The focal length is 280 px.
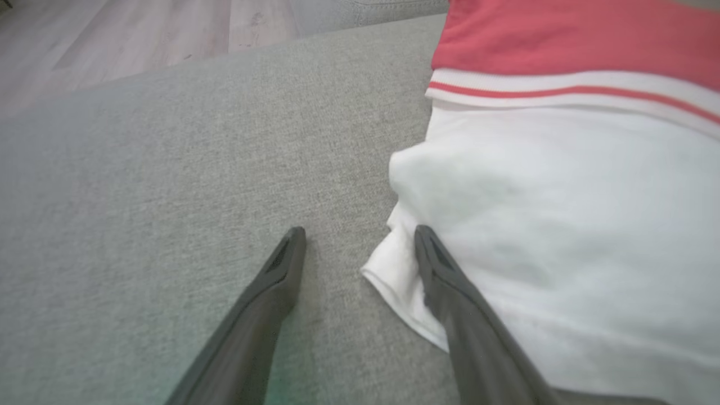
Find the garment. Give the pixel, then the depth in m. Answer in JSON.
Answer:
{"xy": [562, 225], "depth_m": 0.070}

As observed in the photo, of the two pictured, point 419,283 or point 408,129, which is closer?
point 419,283

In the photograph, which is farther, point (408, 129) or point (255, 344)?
point (408, 129)

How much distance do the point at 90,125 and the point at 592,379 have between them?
0.870 ft

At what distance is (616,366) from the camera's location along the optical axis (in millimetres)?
64

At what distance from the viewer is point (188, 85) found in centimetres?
18.1

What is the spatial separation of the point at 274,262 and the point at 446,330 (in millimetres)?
55

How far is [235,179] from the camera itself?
0.393ft

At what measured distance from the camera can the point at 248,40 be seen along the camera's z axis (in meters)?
1.00

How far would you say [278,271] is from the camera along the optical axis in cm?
8.1

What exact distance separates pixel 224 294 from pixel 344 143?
7.9 centimetres

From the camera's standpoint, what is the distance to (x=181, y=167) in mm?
128

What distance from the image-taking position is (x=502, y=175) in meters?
0.08

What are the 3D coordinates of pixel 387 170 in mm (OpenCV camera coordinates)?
(12, -18, 115)

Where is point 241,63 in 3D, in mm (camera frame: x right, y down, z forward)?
(-85, -108, 194)

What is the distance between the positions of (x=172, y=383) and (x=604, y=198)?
5.13 inches

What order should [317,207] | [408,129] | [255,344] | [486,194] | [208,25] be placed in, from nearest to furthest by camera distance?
[255,344] → [486,194] → [317,207] → [408,129] → [208,25]

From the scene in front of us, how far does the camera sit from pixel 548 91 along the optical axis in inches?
3.92
